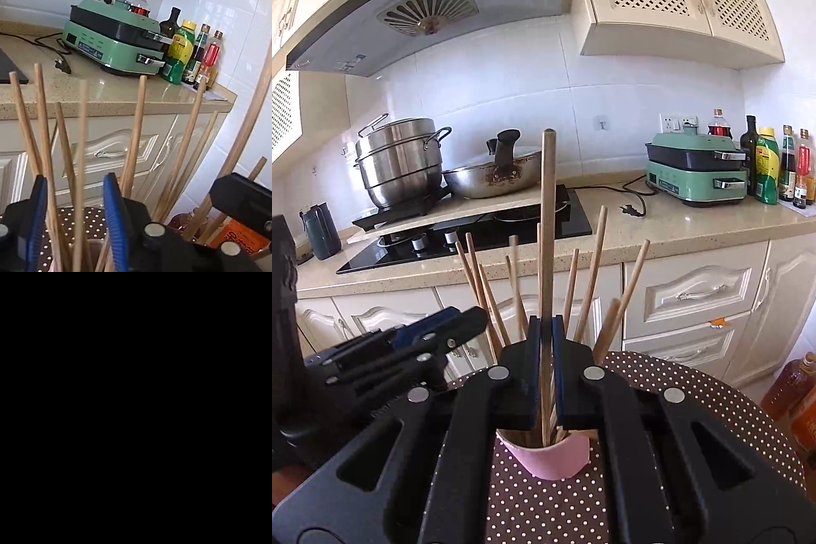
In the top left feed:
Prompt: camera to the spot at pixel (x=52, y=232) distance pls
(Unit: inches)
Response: The camera sees the spot at pixel (x=52, y=232) at a depth of 6.2 in.

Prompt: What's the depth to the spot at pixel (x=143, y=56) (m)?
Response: The camera sees the spot at pixel (x=143, y=56) at a depth of 0.696 m.

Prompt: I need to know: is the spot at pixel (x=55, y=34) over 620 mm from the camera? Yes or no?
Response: yes

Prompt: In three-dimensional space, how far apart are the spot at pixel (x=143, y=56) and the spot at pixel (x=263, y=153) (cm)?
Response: The Euclidean distance from the spot at pixel (x=143, y=56) to the spot at pixel (x=263, y=153) measures 66.0 cm.

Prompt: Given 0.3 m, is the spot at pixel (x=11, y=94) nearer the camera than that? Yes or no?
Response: no

